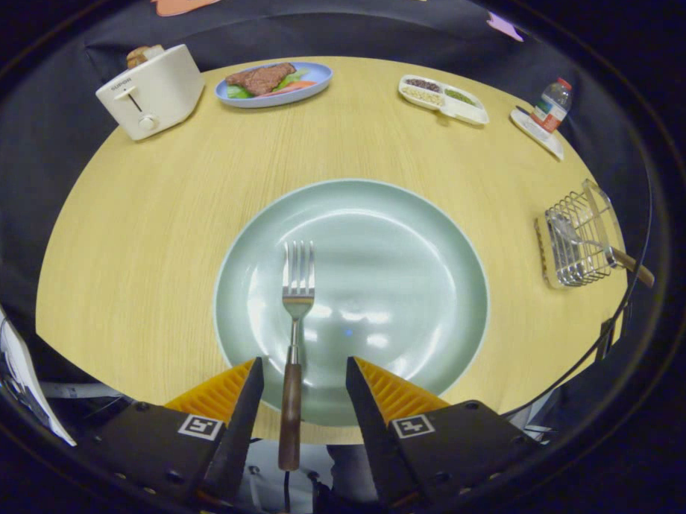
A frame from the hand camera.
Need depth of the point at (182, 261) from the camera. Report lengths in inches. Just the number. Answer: 7.2
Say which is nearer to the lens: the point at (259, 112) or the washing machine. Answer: Not in the image
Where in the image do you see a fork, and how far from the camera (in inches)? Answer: (298, 282), 7.0 inches
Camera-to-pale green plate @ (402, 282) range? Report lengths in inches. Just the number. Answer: 7.2
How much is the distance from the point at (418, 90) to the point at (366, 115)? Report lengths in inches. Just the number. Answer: 5.8
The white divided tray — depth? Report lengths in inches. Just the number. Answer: 11.4
